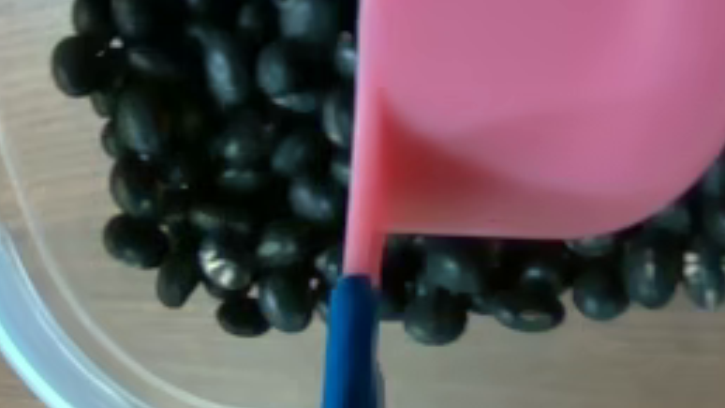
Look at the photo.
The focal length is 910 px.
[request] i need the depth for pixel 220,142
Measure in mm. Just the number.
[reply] 136
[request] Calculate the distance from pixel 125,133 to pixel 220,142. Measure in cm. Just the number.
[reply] 1.4
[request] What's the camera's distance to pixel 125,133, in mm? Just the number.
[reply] 136
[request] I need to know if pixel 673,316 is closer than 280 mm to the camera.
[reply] yes
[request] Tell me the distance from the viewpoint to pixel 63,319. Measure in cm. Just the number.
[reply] 13.4
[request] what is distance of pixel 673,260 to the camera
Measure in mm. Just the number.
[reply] 121
